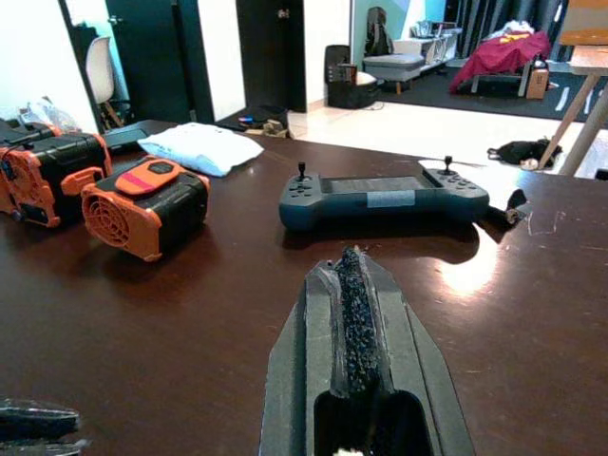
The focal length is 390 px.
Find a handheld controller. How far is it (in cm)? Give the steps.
Position in the image: (311, 199)
Edge pixels: (281, 197), (483, 189)
Apparent size = sqrt((483 - 281)**2 + (197 - 189)**2) = 202 px
Physical size ~ 20.3 cm
Distance = focal length * physical size / apparent size = 390 * 20.3 / 202 = 39.2 cm
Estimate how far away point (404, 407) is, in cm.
6.7
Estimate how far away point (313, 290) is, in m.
0.089
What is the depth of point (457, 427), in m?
0.062
